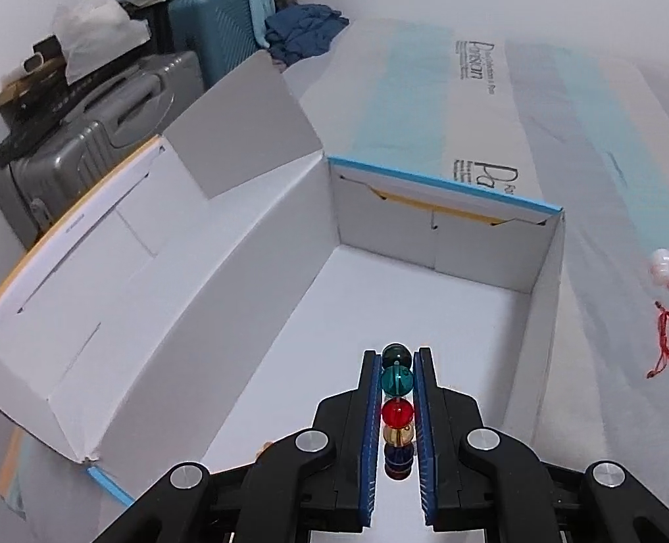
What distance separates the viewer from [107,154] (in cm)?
55.4

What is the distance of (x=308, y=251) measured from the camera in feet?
1.327

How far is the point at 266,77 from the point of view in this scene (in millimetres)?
354

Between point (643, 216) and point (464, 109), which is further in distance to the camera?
point (464, 109)

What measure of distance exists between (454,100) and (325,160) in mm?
505

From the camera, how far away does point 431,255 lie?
40.8 centimetres

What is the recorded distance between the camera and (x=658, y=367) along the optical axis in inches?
12.07

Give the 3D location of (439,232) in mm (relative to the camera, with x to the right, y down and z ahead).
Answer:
(101, -38, 380)

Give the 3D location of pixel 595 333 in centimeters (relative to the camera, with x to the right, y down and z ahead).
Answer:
(26.5, 6.5, 34.9)

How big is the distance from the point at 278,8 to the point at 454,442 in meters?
1.232

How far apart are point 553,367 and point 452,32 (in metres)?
0.997

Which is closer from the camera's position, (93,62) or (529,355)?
(529,355)

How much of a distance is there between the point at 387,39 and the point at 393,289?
0.837 meters

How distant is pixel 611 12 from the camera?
2.656 ft

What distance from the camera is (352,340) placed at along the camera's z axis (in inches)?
14.83

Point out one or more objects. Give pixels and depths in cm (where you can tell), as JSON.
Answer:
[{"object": "multicoloured bead bracelet", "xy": [397, 411]}, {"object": "open white box", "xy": [452, 219], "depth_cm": 36.1}]

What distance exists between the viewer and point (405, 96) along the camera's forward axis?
76.4 centimetres

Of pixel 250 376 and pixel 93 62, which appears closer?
pixel 250 376
